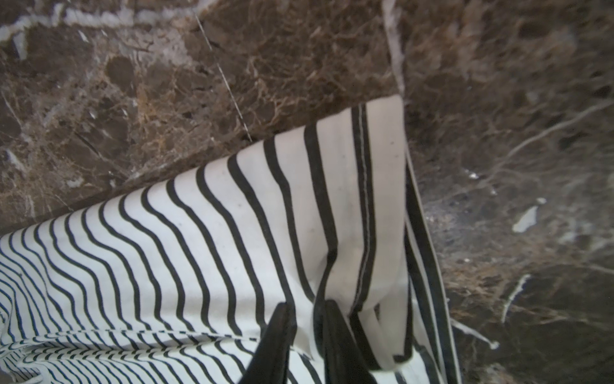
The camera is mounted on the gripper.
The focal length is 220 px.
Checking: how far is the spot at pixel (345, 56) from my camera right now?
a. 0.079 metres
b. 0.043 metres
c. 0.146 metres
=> a
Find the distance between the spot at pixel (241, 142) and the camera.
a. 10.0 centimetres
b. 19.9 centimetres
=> a
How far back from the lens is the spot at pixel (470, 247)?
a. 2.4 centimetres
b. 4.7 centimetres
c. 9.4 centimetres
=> c
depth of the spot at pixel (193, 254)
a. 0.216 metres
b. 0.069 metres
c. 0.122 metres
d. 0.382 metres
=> c
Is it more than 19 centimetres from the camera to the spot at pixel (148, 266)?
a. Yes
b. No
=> b
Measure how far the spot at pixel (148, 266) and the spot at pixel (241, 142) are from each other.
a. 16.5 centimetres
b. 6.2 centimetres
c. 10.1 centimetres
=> c
